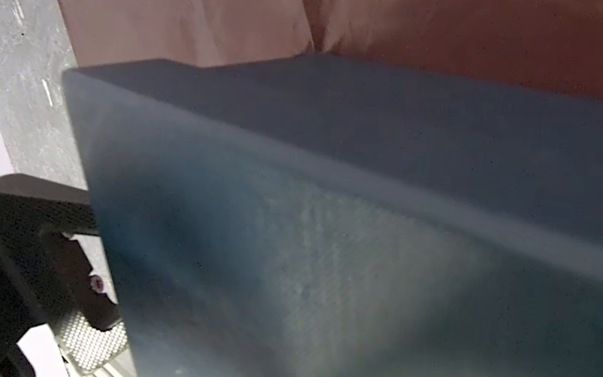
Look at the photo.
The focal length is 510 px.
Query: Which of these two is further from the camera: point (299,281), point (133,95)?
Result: Point (133,95)
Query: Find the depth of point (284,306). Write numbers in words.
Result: Nine centimetres
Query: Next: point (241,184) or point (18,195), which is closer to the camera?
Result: Point (241,184)
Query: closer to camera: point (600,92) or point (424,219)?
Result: Point (424,219)
